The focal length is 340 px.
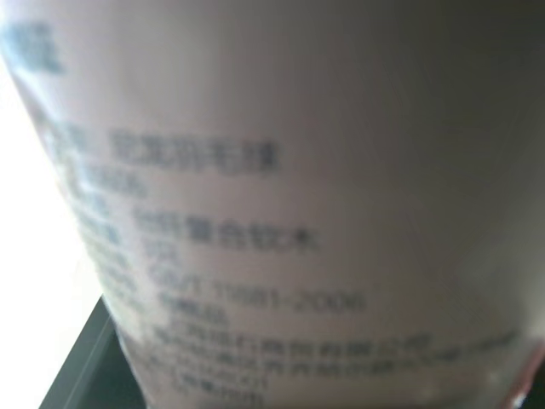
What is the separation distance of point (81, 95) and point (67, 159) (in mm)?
11

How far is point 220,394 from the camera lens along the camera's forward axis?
0.058m

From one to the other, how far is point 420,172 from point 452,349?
29mm

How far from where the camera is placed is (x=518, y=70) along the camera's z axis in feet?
0.095

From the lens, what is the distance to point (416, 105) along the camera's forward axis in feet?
0.099

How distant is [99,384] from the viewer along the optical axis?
62 mm

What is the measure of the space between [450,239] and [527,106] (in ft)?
0.049

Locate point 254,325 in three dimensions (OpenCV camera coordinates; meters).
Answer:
(-0.003, 0.016, 0.045)

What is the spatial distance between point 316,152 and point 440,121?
12 mm

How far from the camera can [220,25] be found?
29 millimetres

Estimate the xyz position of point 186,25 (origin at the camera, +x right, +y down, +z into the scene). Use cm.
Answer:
(-0.8, -1.6, 3.0)

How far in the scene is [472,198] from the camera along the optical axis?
1.37 inches

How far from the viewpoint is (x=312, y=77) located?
3.0 cm

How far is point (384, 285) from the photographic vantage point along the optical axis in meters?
0.040

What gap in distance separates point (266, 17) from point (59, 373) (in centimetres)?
7.8

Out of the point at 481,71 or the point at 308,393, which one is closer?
the point at 481,71

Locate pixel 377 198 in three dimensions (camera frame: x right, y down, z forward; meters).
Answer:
(0.011, -0.001, 0.035)

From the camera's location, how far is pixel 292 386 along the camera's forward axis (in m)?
0.051

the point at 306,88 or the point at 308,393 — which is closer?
the point at 306,88

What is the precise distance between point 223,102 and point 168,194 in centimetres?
1.3
